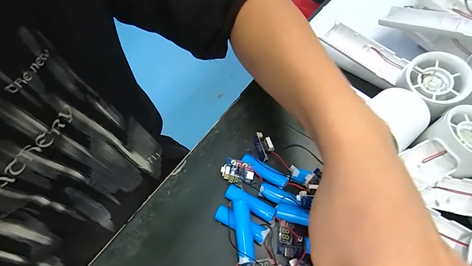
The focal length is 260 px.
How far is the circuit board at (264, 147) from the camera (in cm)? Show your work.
Edge pixels: (257, 131), (266, 162)
Real size ≈ 3.3 cm
Size in pixels = √((266 − 257)² + (162 − 131)²) = 32 px
Depth = focal length × real size / size in pixels = 260 × 3.3 / 32 = 26.8 cm
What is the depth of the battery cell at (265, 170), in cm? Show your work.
Edge pixels: (242, 157), (286, 184)
Real size ≈ 5.2 cm
Size in pixels = √((286 − 242)² + (184 − 157)²) = 52 px
Depth = focal length × real size / size in pixels = 260 × 5.2 / 52 = 26.0 cm
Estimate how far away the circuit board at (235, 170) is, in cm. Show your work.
Edge pixels: (220, 171), (254, 171)
Real size ≈ 3.5 cm
Size in pixels = 254 − 220 = 34 px
Depth = focal length × real size / size in pixels = 260 × 3.5 / 34 = 26.8 cm
